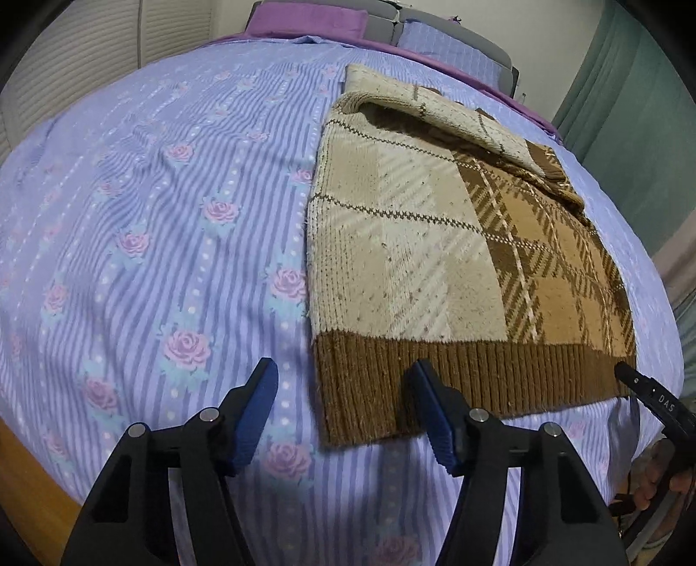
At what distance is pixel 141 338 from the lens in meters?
0.091

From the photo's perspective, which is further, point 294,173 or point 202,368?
point 294,173

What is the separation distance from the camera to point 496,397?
0.361 ft

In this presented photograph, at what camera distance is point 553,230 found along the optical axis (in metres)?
0.186

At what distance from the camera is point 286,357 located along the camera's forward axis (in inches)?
4.14

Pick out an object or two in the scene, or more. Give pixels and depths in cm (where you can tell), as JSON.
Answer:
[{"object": "plaid sweater", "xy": [435, 243], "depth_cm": 14.2}, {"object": "purple pillow", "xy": [304, 17]}, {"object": "cream sleeve", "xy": [440, 109], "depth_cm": 23.4}]

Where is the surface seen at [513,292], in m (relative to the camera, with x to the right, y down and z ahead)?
(0.104, -0.002, 0.140)

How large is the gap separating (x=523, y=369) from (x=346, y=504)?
11.3 cm

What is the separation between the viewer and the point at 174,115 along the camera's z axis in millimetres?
171

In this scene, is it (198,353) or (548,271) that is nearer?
(198,353)

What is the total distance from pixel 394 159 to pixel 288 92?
160 mm

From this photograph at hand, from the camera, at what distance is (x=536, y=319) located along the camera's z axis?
135mm

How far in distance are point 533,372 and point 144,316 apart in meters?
0.202

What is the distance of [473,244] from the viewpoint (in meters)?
0.149

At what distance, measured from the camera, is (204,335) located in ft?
0.325

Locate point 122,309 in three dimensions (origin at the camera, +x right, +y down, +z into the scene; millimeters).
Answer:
(-104, 6, 94)

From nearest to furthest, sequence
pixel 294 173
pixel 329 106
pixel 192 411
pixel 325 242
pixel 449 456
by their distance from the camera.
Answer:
pixel 449 456 → pixel 192 411 → pixel 325 242 → pixel 294 173 → pixel 329 106

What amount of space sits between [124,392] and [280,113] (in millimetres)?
229
